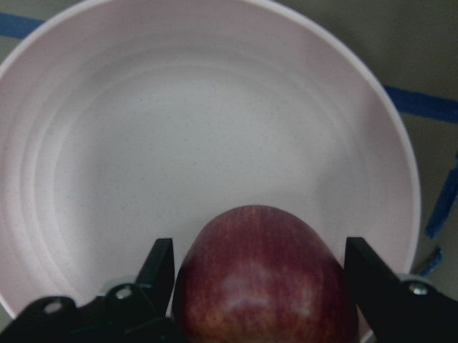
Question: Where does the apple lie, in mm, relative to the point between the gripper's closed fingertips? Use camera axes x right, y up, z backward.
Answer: [-3, 2, 45]

